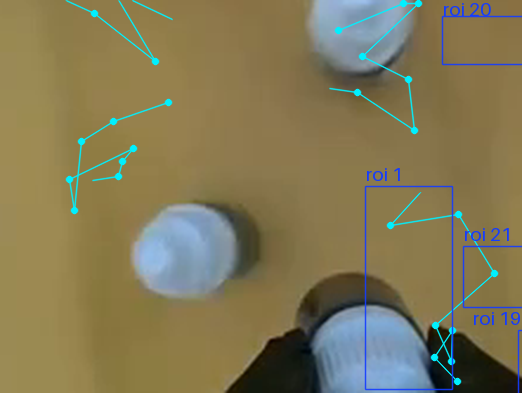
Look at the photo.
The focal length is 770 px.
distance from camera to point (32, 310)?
Maybe 18.4 cm.

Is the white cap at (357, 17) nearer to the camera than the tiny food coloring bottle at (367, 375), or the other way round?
The tiny food coloring bottle sits closer.

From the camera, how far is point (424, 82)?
Estimated at 16.9 cm.

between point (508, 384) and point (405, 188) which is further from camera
Farther: point (405, 188)

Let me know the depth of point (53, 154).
The camera is 18.3 cm from point (53, 154).

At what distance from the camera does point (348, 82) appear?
17.1 cm or so.

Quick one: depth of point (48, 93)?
Approximately 18.3 cm.

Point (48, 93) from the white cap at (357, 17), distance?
Just about 8.4 cm.

